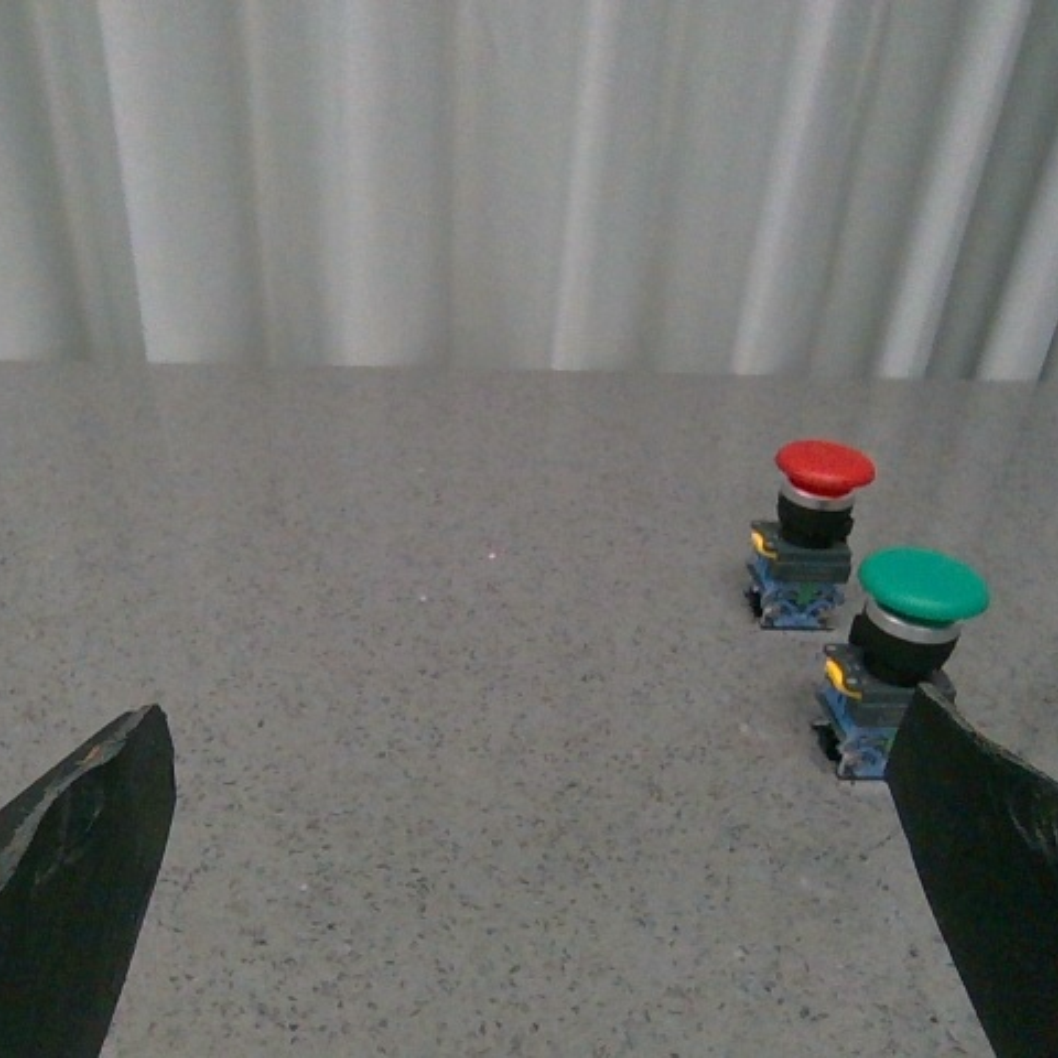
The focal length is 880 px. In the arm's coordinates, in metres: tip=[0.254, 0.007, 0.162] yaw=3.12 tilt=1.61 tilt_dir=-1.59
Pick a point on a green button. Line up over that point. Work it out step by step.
Green button: at (913, 629)
Where the gripper would land: below the image
Offset right in the image ≈ 0.143 m
Offset up in the image ≈ 0.151 m
Image right, in the arm's axes = (cos(yaw), sin(yaw)) = (cos(3.12), sin(3.12)) = (-1.000, 0.022)
Image up, in the arm's axes = (-sin(yaw), cos(yaw)) = (-0.022, -1.000)
Move = offset right * image right + offset up * image up = 0.143 * (-1.000, 0.022) + 0.151 * (-0.022, -1.000) = (-0.146, -0.148) m
New position = tip + move = (0.254, 0.007) + (-0.146, -0.148) = (0.108, -0.141) m
Length of the move = sqrt((-0.146)^2 + (-0.148)^2) = 0.208 m
Lined up to begin with (within 0.02 m)? 0.208 >= 0.02, so no
